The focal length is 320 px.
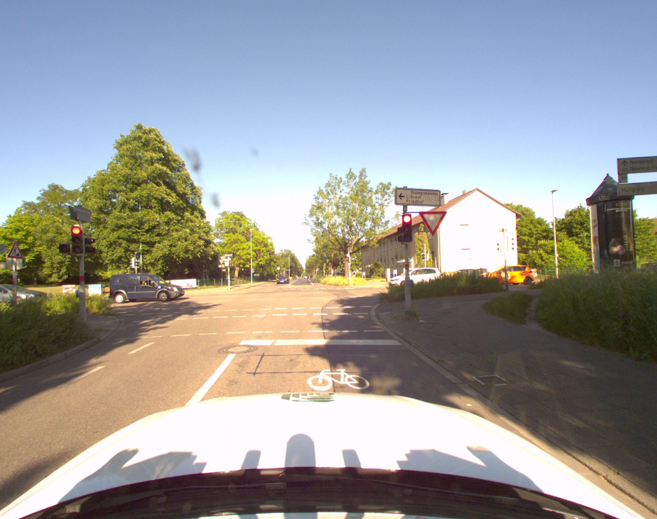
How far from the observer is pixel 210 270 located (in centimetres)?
3756

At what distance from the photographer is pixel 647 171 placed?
570 cm

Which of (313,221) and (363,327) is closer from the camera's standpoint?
(363,327)

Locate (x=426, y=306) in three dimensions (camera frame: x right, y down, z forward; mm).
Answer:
(3367, 1630, 11606)

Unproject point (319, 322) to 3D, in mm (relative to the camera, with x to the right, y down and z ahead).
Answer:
(-292, 1814, 9379)

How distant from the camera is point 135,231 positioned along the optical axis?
2833 cm

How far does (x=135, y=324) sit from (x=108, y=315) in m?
3.65

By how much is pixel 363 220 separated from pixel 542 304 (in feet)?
92.2

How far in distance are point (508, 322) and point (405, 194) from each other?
4.37 metres

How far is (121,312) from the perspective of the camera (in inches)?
544

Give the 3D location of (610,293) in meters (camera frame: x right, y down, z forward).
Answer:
(5.15, 0.63, 6.38)

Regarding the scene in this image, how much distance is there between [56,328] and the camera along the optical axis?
20.6 ft

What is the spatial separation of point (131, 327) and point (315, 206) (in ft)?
102

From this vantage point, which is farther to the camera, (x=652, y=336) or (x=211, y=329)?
(x=211, y=329)

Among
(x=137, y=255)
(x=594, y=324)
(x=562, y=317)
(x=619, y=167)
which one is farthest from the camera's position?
(x=137, y=255)

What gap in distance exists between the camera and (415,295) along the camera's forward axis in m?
14.4

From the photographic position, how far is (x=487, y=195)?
3883cm

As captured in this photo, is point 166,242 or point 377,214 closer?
point 166,242

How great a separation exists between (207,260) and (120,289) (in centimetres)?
1424

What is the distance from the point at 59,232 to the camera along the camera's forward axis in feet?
85.1

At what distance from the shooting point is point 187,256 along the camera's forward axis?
94.4ft

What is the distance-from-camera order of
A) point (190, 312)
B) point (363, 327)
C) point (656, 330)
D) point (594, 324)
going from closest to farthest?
1. point (656, 330)
2. point (594, 324)
3. point (363, 327)
4. point (190, 312)

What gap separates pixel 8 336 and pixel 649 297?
1121cm
